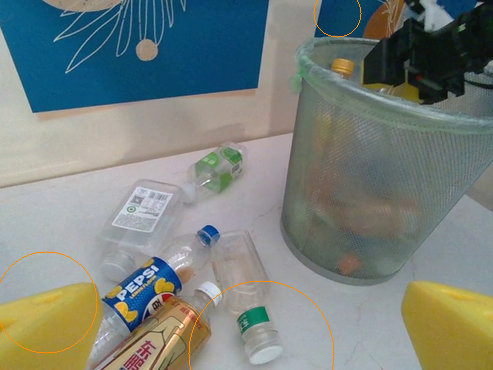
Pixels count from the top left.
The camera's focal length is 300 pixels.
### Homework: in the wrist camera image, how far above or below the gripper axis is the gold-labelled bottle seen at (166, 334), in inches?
down by 7.6

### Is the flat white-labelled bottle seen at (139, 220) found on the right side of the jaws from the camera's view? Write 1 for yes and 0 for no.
0

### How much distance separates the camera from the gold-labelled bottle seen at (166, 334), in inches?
11.8

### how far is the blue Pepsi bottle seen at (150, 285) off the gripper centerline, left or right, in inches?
left by 4.5

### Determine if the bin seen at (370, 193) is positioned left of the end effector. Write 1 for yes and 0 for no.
0

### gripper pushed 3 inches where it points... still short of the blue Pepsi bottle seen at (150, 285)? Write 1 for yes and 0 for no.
1

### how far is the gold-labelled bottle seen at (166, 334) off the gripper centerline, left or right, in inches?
left by 3.2

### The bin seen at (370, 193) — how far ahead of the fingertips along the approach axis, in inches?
8.9

